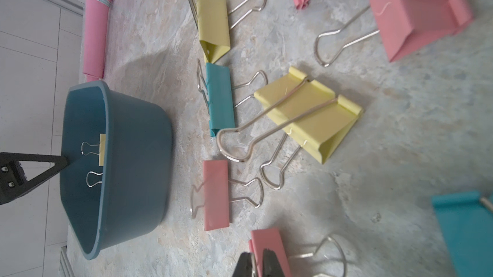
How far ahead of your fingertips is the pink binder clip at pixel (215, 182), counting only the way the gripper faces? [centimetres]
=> Close to 6.5 centimetres.
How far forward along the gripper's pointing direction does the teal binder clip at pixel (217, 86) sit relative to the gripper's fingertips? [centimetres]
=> Estimated 9.7 centimetres.
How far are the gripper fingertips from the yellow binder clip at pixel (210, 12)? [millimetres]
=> The yellow binder clip at pixel (210, 12) is 171 millimetres away.
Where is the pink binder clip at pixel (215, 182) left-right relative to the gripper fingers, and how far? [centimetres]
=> For the pink binder clip at pixel (215, 182): 3.4 centimetres left.
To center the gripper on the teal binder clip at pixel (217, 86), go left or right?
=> Left.
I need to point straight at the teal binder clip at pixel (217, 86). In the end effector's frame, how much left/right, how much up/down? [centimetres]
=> To center the teal binder clip at pixel (217, 86) on the tool axis, the gripper moves 3.2 centimetres left and 6.0 centimetres up.
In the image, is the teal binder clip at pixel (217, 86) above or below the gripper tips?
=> In the image, the teal binder clip at pixel (217, 86) is above the gripper tips.
